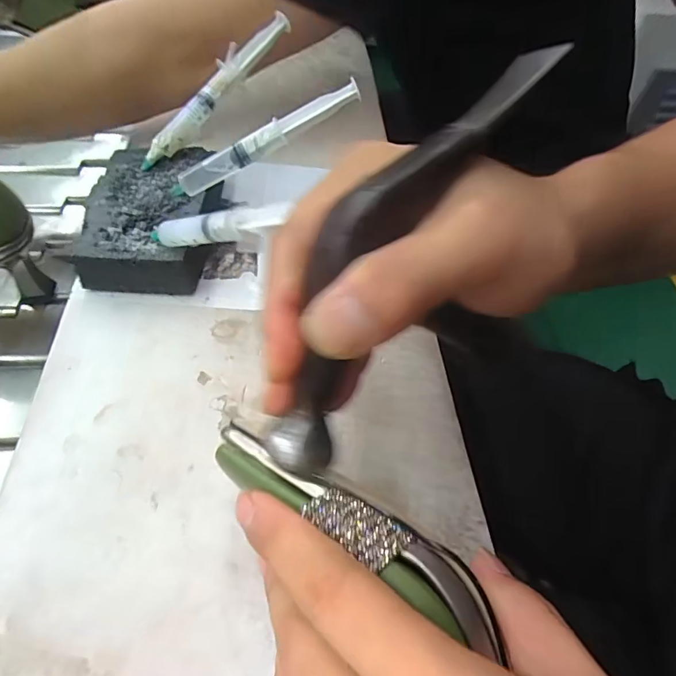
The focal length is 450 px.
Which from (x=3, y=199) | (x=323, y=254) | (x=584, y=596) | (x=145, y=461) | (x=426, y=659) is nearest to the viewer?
(x=426, y=659)

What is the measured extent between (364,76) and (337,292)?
525 millimetres

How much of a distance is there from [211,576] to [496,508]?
1.166ft

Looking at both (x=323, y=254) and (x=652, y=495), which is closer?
(x=323, y=254)

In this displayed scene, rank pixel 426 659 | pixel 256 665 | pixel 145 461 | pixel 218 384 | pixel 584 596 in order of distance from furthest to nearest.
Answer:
1. pixel 584 596
2. pixel 218 384
3. pixel 145 461
4. pixel 256 665
5. pixel 426 659

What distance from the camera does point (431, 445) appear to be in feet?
0.873

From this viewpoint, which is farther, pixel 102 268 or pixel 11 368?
pixel 11 368

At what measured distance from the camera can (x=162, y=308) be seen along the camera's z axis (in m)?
0.309

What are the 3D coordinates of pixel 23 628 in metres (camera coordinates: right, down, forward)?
(-0.138, 0.127, 0.198)

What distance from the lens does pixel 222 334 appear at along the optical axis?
0.986ft

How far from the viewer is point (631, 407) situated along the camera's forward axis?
17.79 inches

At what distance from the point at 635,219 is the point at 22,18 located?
755 millimetres

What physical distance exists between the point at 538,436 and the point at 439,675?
419mm

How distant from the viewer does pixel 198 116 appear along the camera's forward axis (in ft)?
1.145

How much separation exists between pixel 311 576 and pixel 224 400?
15.3 centimetres

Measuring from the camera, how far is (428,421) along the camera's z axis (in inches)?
10.83

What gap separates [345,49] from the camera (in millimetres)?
553

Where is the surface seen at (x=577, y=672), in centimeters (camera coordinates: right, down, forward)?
(7.0, 9.8, 13.2)

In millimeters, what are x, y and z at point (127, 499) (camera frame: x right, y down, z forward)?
(-109, 83, 234)

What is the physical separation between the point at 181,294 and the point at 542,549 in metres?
0.422

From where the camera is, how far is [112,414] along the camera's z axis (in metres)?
0.262

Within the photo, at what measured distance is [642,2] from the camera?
1034 millimetres

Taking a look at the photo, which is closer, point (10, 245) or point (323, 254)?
point (323, 254)
